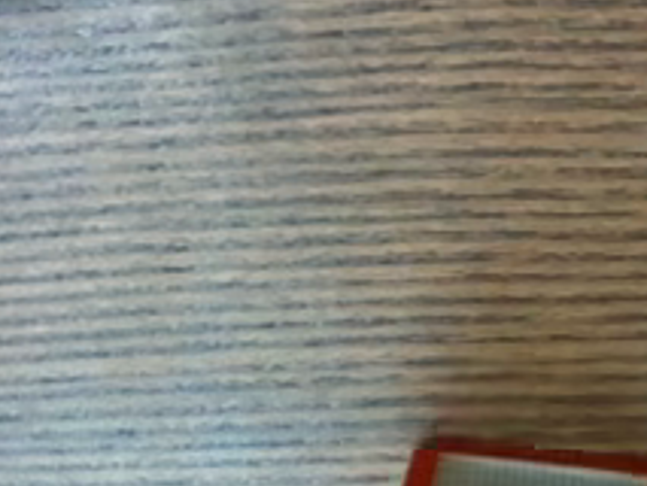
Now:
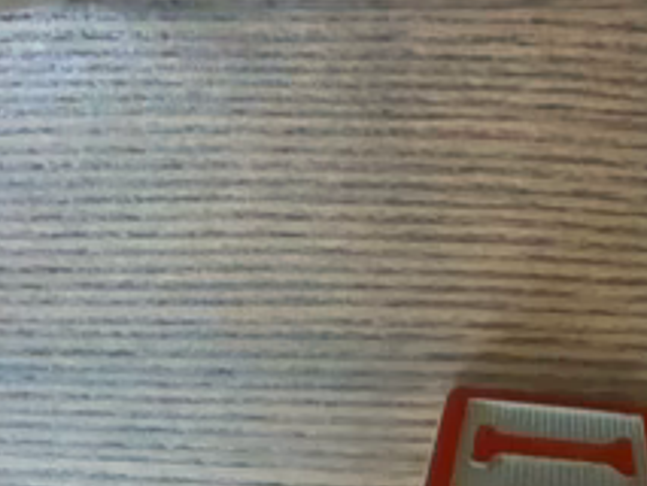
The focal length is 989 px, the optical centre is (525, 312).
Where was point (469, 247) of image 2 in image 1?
[393, 270]
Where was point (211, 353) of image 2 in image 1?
[106, 413]
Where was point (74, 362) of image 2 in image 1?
out of view
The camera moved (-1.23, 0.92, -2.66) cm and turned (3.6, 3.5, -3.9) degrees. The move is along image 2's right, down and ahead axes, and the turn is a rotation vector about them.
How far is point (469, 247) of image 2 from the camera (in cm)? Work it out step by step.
Same point in image 1: (393, 270)
Lens distortion: small
Without the rotation = (393, 270) rotated by (-3.6, -3.5, 3.9) degrees = (332, 321)
Disparity in x = 332 - 469 = -137 px
Pixels from centre = 332 - 525 = -193 px
Depth = (focal length * move right - pixels from centre * move ahead) / disparity = (989 * (-1.23) - (-193) * (-2.66)) / (-137) = (-1216.47 - 513.38) / (-137) = -1729.85 / (-137) = 12.6 cm
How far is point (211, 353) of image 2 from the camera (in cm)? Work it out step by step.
Same point in image 1: (106, 413)
Lens distortion: small
Without the rotation = (106, 413) rotated by (-3.6, -3.5, 3.9) degrees = (21, 448)
Disparity in x = 21 - 211 = -190 px
Pixels from centre = 21 - 525 = -504 px
Depth = (focal length * move right - pixels from centre * move ahead) / disparity = (989 * (-1.23) - (-504) * (-2.66)) / (-190) = (-1216.47 - 1340.64) / (-190) = -2557.11 / (-190) = 13.5 cm
